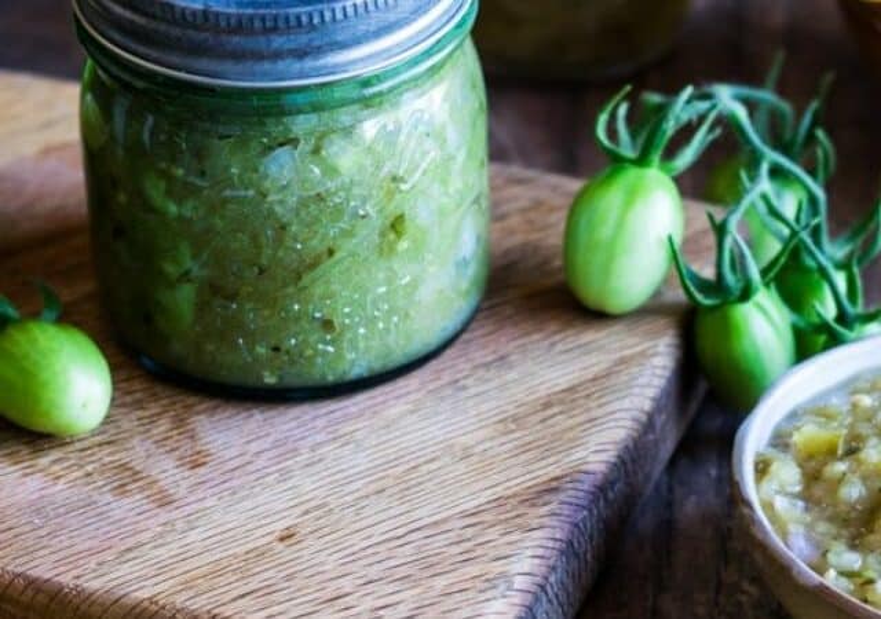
<question>Check whether the green tomato relish seen at <291, 220> measures more than 19 centimeters from side to side.
a) No
b) Yes</question>
<answer>a</answer>
<question>open gripper how much for the green tomato seen at <621, 237>? No need to be exact.</question>
<answer>2 centimeters</answer>
